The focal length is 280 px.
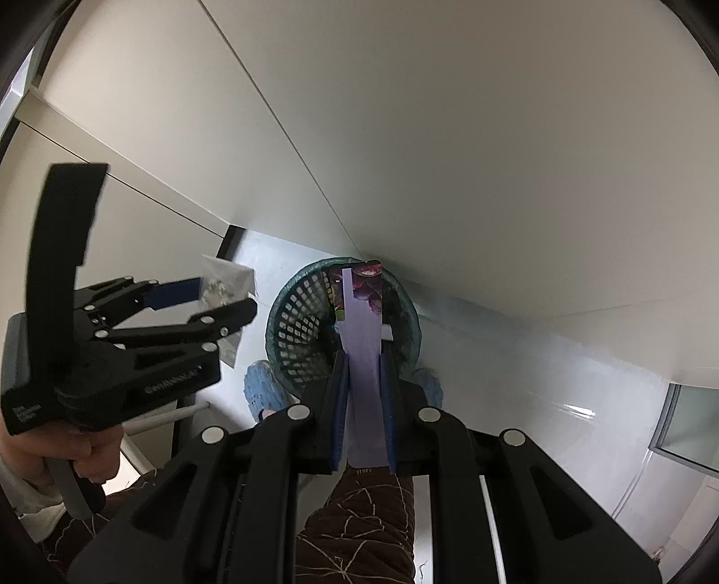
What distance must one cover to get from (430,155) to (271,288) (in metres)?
0.681

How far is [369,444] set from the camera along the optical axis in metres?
0.114

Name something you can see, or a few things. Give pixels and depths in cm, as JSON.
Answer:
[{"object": "purple packet", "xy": [362, 382], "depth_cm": 12.3}]

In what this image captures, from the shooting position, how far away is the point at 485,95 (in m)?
0.088

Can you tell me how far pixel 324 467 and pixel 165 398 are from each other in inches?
2.79

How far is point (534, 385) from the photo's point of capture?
616mm

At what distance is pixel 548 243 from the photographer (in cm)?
19.2

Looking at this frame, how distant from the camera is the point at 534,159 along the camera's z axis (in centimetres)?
11.3

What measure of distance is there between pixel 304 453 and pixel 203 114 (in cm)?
24.4

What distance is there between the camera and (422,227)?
0.924 feet

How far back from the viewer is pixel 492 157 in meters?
0.129

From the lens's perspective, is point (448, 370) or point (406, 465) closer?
point (406, 465)

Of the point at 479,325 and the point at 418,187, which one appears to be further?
the point at 479,325

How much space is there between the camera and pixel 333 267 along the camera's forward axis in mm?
490

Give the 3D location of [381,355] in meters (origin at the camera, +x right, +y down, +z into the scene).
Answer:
(0.006, 0.028, 0.125)

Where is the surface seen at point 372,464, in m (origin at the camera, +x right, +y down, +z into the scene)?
(0.002, 0.079, 0.111)

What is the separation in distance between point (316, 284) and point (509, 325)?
1.616ft

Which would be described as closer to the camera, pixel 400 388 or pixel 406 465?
pixel 406 465
